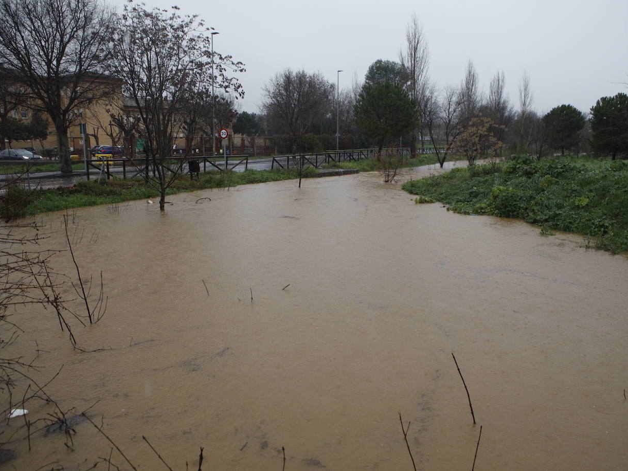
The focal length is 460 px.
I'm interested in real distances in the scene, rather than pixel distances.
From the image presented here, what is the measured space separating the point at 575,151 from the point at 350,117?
71.5 ft

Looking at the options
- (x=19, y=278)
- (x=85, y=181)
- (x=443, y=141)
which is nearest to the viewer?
(x=19, y=278)

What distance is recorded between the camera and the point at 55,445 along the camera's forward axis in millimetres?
2806

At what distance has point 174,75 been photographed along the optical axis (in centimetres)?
1345

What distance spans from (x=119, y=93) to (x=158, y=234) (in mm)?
14496

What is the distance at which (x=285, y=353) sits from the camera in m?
3.99

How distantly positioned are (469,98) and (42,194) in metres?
32.3

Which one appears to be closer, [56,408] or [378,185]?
[56,408]

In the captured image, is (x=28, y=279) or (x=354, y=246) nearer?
(x=28, y=279)

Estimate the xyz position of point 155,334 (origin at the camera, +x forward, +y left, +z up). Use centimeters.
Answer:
(434, 147, -92)

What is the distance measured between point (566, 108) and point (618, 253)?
23513mm

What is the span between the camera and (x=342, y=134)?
3945 cm

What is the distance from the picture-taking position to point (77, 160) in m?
25.6

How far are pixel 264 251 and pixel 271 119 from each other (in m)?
36.7

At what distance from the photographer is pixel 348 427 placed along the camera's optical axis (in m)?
2.99

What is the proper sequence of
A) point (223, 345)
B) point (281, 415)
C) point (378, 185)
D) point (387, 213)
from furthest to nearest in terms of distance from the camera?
1. point (378, 185)
2. point (387, 213)
3. point (223, 345)
4. point (281, 415)

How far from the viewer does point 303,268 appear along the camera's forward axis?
21.0ft

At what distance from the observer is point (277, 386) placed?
137 inches

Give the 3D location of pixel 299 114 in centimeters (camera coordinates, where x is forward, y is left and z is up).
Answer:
(3448, 106, 902)

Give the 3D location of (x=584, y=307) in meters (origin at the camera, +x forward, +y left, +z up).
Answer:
(4.94, -2.93, -0.78)

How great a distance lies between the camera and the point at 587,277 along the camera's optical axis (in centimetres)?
594

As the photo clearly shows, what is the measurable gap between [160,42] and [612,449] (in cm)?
1437

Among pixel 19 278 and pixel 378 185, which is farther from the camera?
pixel 378 185
